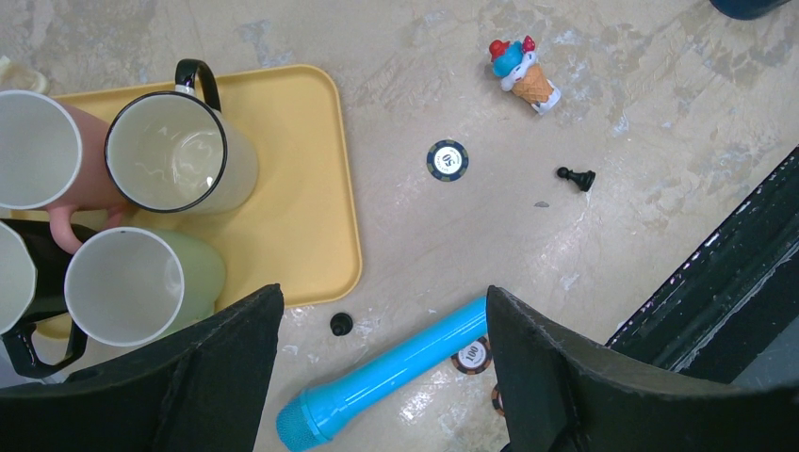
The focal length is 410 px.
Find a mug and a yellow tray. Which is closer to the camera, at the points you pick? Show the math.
Mug: pixel (54, 174), depth: about 29.1 cm
Yellow tray: pixel (284, 239), depth: about 37.8 cm
Depths: 29.1 < 37.8
Closer: mug
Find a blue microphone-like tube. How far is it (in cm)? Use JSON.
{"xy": [315, 416], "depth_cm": 33.3}
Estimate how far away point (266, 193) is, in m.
0.378
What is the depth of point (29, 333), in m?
0.275
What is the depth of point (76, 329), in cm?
31.5
